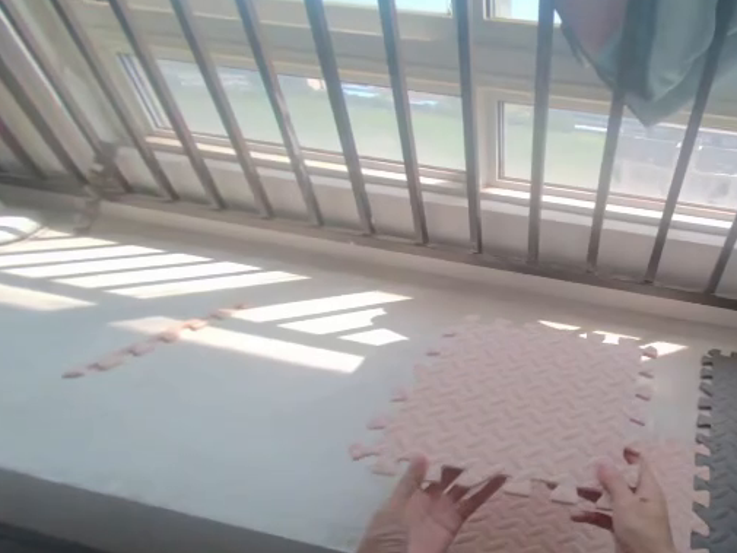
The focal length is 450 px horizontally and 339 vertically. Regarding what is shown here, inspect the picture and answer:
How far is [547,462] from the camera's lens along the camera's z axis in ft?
1.394

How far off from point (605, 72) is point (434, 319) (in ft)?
2.087

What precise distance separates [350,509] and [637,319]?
0.661 meters

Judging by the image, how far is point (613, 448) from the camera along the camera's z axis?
410mm

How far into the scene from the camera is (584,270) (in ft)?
2.782

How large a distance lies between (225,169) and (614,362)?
1.014 metres

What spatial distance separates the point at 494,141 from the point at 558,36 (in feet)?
0.980

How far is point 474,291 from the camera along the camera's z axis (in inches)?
40.15

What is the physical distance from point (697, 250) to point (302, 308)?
788 millimetres

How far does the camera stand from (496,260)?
38.94 inches

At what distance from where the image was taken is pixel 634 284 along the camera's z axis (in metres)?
0.791

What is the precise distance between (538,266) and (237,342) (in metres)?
0.564

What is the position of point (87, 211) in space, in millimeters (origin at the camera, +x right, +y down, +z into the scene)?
(-595, -190, 1567)

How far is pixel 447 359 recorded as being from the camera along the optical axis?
617 millimetres

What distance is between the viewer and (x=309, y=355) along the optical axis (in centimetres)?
90.7

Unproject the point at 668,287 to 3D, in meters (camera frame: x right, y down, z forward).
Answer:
(0.536, 0.012, 0.751)

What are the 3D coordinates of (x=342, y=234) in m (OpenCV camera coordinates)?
(-0.047, -0.121, 1.174)

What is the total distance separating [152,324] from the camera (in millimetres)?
1094
